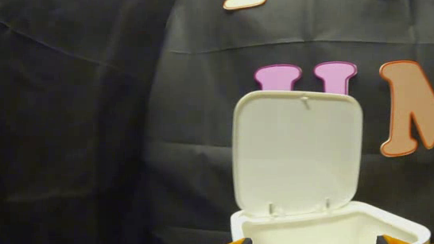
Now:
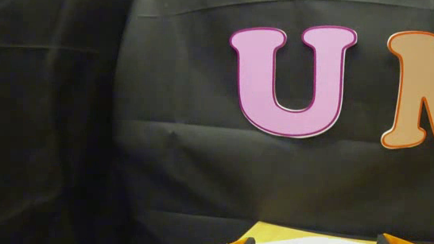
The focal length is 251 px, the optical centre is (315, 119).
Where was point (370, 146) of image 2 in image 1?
[373, 157]
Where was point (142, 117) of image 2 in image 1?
[172, 139]
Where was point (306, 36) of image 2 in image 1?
[317, 70]
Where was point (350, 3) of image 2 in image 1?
[349, 43]
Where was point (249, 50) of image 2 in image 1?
[271, 83]
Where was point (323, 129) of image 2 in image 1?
hidden
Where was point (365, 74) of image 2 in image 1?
[364, 97]
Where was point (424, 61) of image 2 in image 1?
[409, 84]
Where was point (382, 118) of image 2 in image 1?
[380, 133]
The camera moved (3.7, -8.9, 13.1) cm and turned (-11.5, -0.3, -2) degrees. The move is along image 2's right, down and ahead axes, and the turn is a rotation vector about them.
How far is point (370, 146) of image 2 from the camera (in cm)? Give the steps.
In image 1: (373, 157)
Lens distortion: too large to triangulate
Depth: about 58.6 cm
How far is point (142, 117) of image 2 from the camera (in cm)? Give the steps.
In image 1: (172, 139)
Lens distortion: too large to triangulate
Depth: about 64.8 cm
